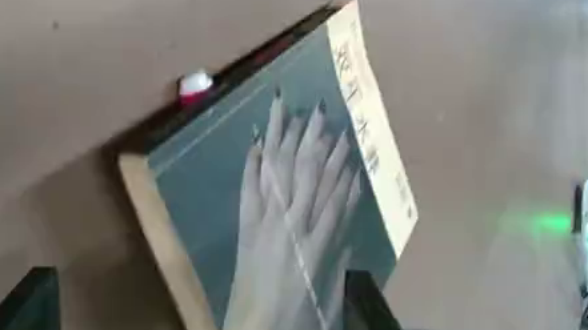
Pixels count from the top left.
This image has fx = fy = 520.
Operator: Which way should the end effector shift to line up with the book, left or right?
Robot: Right.
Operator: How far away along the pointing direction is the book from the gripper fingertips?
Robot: Approximately 7.2 cm.
